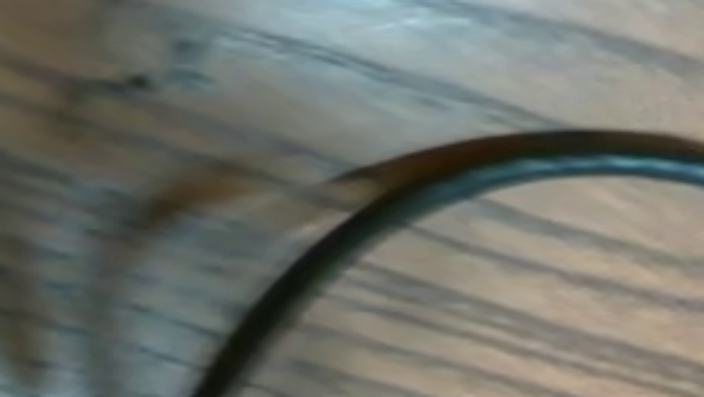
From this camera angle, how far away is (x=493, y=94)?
0.101m

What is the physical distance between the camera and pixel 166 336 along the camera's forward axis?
10.3cm

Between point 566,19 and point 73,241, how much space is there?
6.2 centimetres

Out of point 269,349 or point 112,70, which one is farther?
point 269,349

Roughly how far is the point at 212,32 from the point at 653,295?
0.071 metres

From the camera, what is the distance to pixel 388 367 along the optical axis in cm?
11.4

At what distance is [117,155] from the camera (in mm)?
91

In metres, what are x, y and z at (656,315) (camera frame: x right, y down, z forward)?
(0.041, 0.016, 0.122)

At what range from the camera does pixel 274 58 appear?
3.61 inches

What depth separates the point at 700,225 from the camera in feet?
0.385

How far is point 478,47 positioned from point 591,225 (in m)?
0.030

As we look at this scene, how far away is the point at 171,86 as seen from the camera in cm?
9.0

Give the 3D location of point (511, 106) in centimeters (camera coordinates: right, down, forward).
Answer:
(1.8, -1.1, 10.2)

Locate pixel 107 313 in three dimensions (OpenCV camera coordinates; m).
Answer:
(-0.030, 0.014, 0.099)

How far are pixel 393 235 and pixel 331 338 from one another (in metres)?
0.016

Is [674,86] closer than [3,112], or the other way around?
[3,112]

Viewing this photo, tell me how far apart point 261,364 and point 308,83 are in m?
0.038

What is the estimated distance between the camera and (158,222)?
3.79 inches

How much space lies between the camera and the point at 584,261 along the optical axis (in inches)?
4.52
